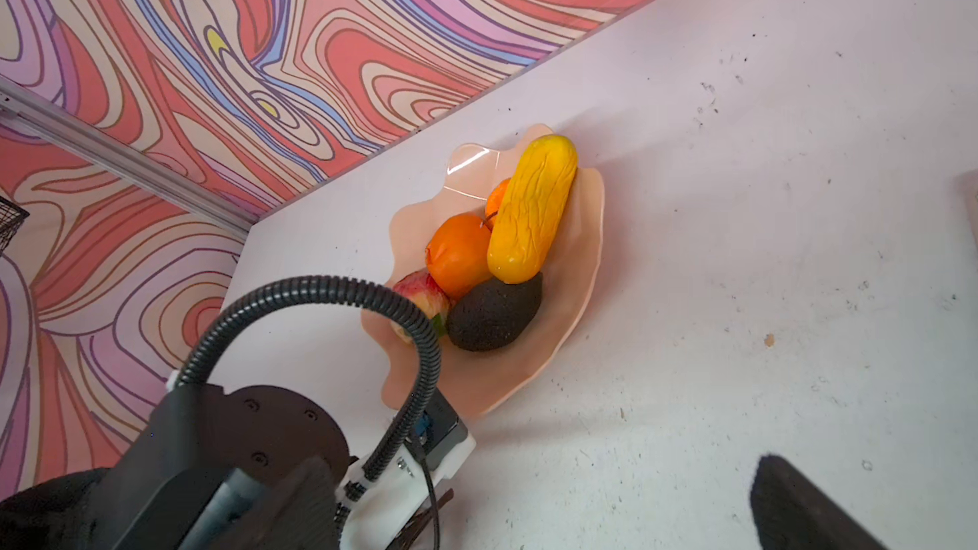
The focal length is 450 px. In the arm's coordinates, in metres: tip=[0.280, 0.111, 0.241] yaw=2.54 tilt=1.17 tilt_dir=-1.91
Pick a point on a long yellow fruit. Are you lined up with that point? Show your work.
Long yellow fruit: pixel (537, 196)
Where the gripper would land, going straight down: (746, 533)
Error right in the picture ≈ -0.086 m
Error up in the picture ≈ 0.212 m
Picture right, in the arm's axes = (cos(yaw), sin(yaw)) = (cos(2.54), sin(2.54)) = (-0.824, 0.566)
Picture up, in the arm's axes = (-sin(yaw), cos(yaw)) = (-0.566, -0.824)
Move = error right × picture right + error up × picture up = -0.086 × (-0.824, 0.566) + 0.212 × (-0.566, -0.824) = (-0.049, -0.223) m
New position = tip + move = (0.280, 0.111) + (-0.049, -0.223) = (0.231, -0.112) m
Distance to move = √((-0.049)² + (-0.223)²) = 0.228 m
Lined up (within 0.02 m)? 0.228 ≥ 0.02, so no
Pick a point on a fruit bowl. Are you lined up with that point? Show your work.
Fruit bowl: pixel (488, 368)
Where the gripper would land, going straight down: (746, 533)
Error right in the picture ≈ -0.169 m
Error up in the picture ≈ 0.113 m
Picture right, in the arm's axes = (cos(yaw), sin(yaw)) = (cos(2.54), sin(2.54)) = (-0.824, 0.566)
Picture up, in the arm's axes = (-sin(yaw), cos(yaw)) = (-0.566, -0.824)
Move = error right × picture right + error up × picture up = -0.169 × (-0.824, 0.566) + 0.113 × (-0.566, -0.824) = (0.075, -0.189) m
New position = tip + move = (0.280, 0.111) + (0.075, -0.189) = (0.355, -0.078) m
Distance to move = √(0.075² + (-0.189)²) = 0.203 m
Lined up (within 0.02 m)? 0.203 ≥ 0.02, so no
